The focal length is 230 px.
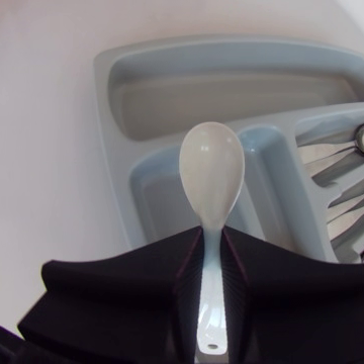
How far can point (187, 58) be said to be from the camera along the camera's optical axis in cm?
17.1

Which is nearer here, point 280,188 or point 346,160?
point 280,188

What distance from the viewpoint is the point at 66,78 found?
171mm

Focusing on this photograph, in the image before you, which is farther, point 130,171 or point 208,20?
point 208,20

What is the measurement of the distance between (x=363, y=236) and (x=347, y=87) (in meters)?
0.23

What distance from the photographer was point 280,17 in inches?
10.74

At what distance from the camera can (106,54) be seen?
0.15m

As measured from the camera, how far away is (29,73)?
0.16 metres

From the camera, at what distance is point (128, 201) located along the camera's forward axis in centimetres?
12.8

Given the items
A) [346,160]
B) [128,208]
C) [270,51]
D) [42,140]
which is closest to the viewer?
[128,208]

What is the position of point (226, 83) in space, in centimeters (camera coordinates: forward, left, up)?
(20.5, -4.2, 9.5)

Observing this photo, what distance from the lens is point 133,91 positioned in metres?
0.18

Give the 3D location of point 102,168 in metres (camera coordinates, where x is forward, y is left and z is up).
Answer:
(0.162, 0.059, 0.009)

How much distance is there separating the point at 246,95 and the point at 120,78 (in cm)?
11.9

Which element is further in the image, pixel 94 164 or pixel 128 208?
pixel 94 164

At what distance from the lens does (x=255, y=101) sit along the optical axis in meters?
0.21

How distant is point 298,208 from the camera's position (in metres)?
0.14

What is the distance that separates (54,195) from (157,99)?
0.370 feet

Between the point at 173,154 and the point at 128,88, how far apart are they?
0.08 m

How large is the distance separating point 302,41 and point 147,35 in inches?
6.32

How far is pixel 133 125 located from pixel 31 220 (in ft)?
0.35

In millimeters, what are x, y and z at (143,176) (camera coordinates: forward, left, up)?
(148, 25, 3)

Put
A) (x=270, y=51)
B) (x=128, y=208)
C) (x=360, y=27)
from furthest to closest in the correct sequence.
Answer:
(x=360, y=27) > (x=270, y=51) > (x=128, y=208)
